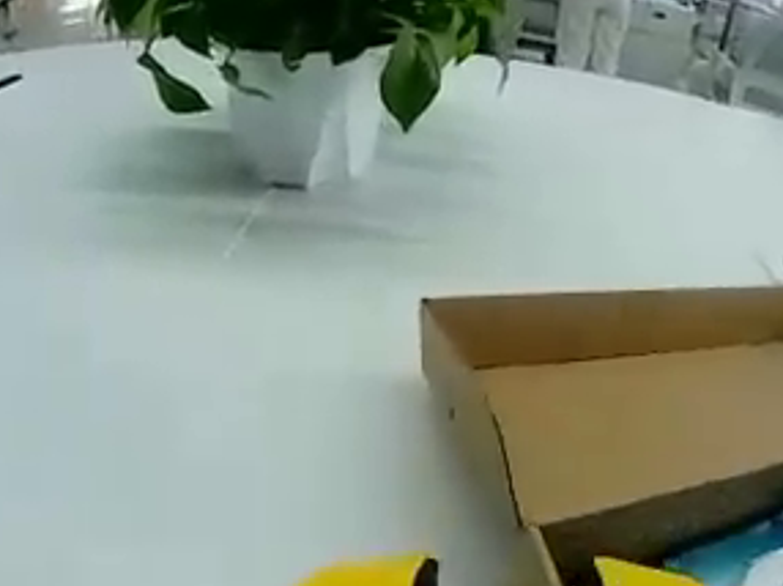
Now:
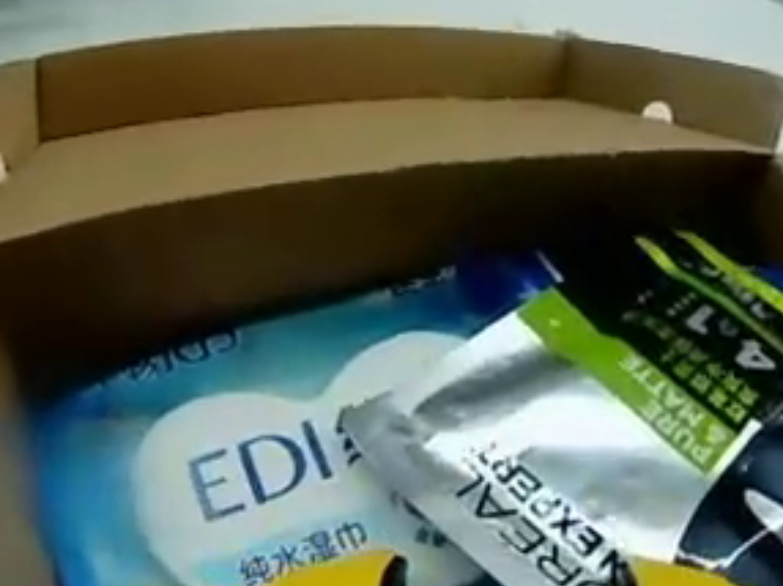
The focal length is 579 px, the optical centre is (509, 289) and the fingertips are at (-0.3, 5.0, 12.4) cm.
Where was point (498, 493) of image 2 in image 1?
out of view
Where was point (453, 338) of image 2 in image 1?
out of view
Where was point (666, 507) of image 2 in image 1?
out of view
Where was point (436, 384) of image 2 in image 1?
out of view
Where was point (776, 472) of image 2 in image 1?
out of view
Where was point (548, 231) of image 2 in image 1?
out of view
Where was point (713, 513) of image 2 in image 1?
out of view
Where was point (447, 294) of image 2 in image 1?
out of view
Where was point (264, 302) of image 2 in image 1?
[699, 534]
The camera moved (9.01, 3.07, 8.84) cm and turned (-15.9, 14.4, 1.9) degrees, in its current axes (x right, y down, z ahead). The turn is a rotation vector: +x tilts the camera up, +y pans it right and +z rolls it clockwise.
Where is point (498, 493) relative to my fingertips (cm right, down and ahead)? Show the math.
Match in image 1: out of view, so can't triangulate
Depth by eye ≈ 13.1 cm
Right of the camera ≈ -0.3 cm
Down from the camera ≈ 4.8 cm
From the fingertips = (right, down, depth) − fingertips = (-0.3, 4.8, 13.1) − (-0.3, 5.0, 12.4) = (0.0, -0.2, 0.7) cm
If I closed now, would that point be between the fingertips? maybe
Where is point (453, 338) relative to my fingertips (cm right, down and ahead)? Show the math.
Match in image 1: out of view, so can't triangulate
Depth by eye ≈ 17.1 cm
Right of the camera = (x − centre x) × depth / focal length = (453 − 509) × 17.1 / 579 = -1.7 cm
Down from the camera = (y − centre y) × depth / focal length = (338 − 289) × 17.1 / 579 = 1.4 cm
From the fingertips = (right, down, depth) − fingertips = (-1.7, 1.4, 17.1) − (-0.3, 5.0, 12.4) = (-1.4, -3.6, 4.7) cm
If I closed now, would that point be between the fingertips? no
